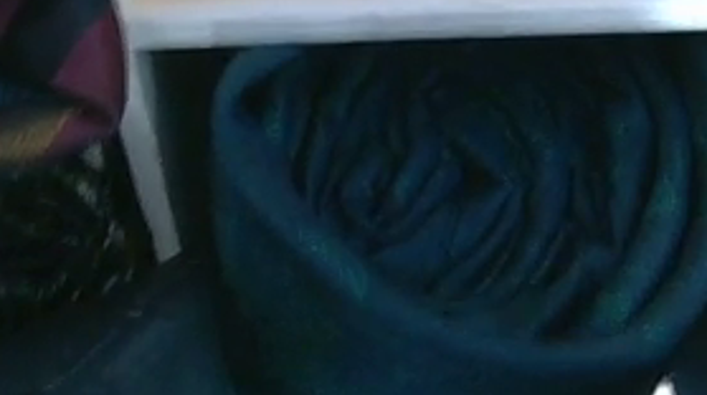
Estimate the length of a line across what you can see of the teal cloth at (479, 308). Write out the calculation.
Real span ≈ 5.7 cm
Edge pixels: (229, 315), (705, 302)
Span in pixels = √((705 - 229)² + (315 - 302)²) = 476 px
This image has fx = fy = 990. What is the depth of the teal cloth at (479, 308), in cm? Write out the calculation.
Depth = focal length · real span / span in pixels = 990 · 5.7 / 476 = 11.9 cm
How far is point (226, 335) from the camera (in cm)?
13.1
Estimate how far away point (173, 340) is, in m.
0.13
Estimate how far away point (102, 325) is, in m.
0.11
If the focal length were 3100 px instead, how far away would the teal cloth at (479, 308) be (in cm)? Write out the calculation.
Depth = focal length · real span / span in pixels = 3100 · 5.7 / 476 = 37.1 cm
